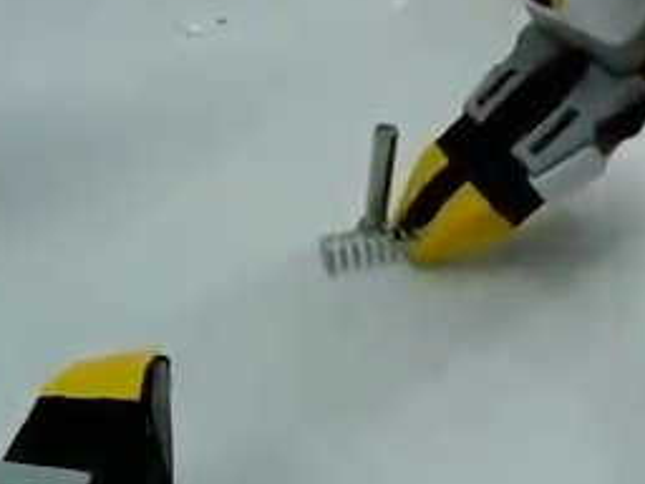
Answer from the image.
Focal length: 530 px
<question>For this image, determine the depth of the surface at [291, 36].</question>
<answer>0.488 metres</answer>
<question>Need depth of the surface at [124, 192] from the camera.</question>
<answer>0.286 metres</answer>
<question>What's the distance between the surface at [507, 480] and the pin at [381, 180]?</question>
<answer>0.145 metres</answer>
